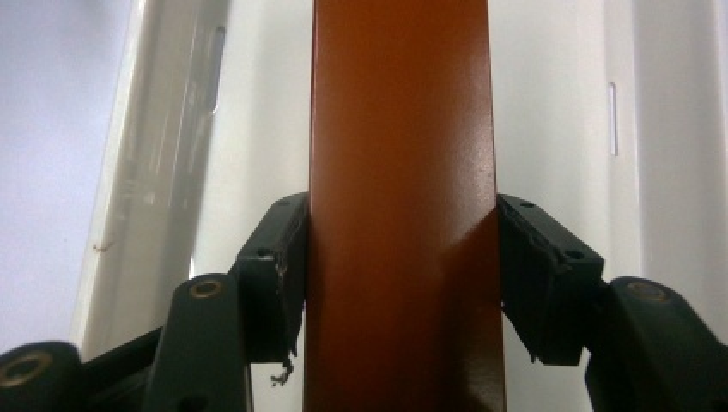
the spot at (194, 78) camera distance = 14.0 cm
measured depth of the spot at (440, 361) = 7.8 cm
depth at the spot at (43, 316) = 13.2 cm
